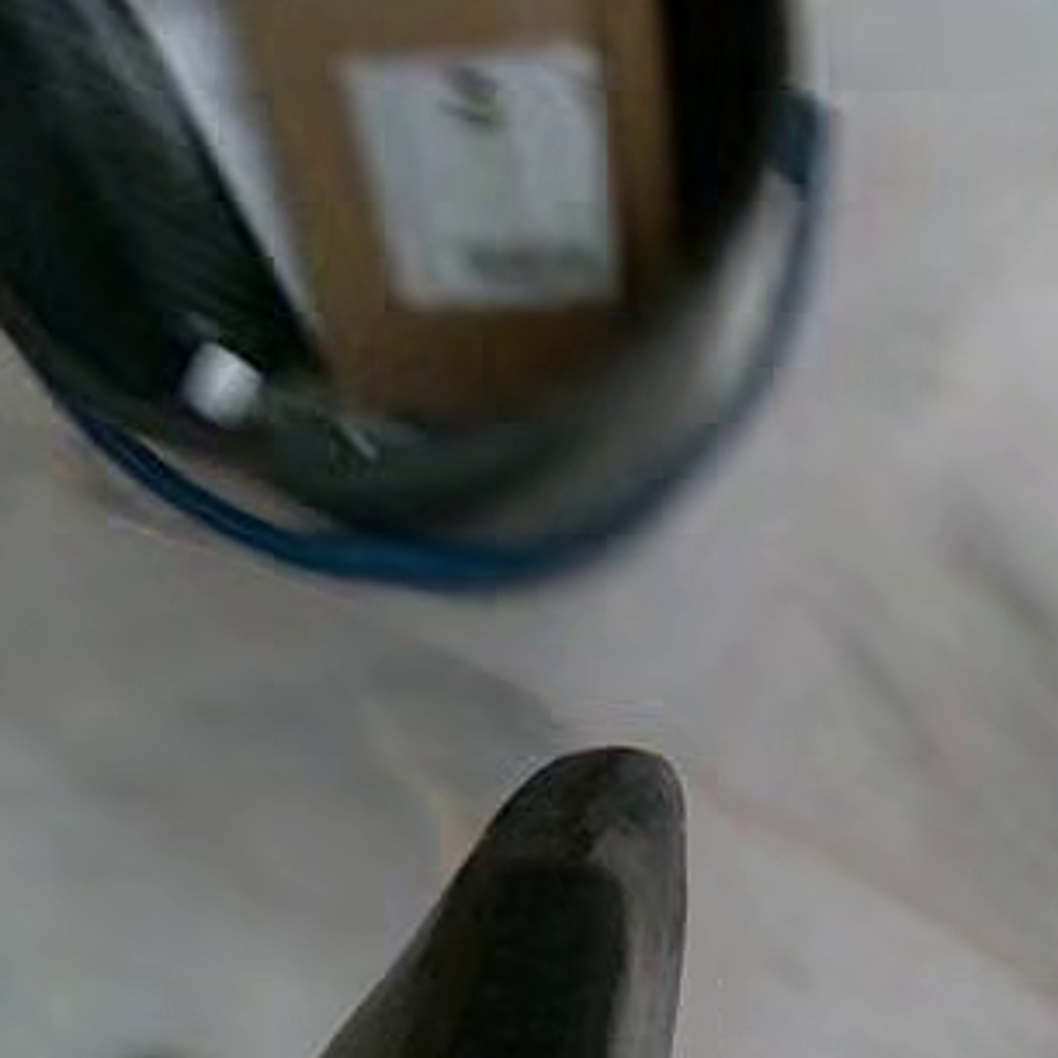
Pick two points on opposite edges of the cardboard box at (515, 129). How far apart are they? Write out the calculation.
Actual size ≈ 13.8 cm
Edge pixels: (275, 148), (663, 118)
Size in the image = √((663 − 275)² + (148 − 118)²) = 389 px
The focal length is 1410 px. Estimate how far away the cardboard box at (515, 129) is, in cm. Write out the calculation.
Depth = focal length × actual size / size in the image = 1410 × 13.8 / 389 = 50.0 cm
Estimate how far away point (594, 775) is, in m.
0.094
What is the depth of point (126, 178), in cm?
50.3
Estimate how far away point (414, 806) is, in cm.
66.6
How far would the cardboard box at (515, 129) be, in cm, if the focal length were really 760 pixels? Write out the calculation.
Depth = focal length × actual size / size in the image = 760 × 13.8 / 389 = 27.0 cm
